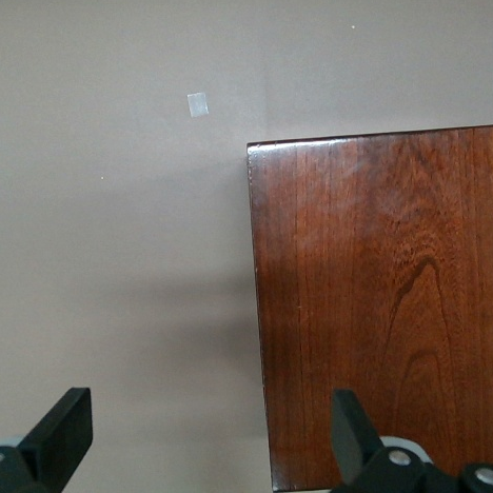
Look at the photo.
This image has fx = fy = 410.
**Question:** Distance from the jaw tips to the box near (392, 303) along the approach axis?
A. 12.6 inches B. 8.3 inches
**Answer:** B

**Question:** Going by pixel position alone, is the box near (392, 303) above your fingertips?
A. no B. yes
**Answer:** B

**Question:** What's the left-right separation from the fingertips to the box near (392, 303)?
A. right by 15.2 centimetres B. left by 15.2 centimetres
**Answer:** A

